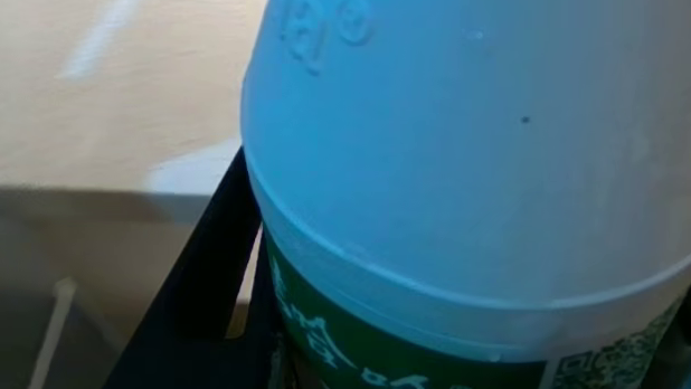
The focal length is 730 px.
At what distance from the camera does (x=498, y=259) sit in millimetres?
65

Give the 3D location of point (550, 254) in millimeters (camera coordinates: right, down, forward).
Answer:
(19, 5, 65)

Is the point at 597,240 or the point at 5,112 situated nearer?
the point at 597,240

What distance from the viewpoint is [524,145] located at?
6.0 cm

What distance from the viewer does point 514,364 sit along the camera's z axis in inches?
2.90

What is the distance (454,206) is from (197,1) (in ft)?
2.055

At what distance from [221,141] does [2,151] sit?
174 millimetres

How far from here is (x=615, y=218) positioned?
0.064 metres

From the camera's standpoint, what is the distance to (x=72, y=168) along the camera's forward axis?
559mm

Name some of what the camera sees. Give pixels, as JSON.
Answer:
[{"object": "bottle", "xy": [501, 78]}]

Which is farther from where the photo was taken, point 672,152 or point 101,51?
point 101,51

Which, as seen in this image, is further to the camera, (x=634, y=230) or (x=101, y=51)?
(x=101, y=51)

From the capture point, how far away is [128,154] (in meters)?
0.562

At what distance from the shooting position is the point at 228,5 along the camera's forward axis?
2.107ft

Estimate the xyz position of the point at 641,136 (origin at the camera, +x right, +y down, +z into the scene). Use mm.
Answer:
(26, -5, 61)

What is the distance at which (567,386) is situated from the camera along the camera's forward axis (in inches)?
3.08

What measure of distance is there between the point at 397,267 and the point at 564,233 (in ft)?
0.051

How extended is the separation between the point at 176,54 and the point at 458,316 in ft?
1.912
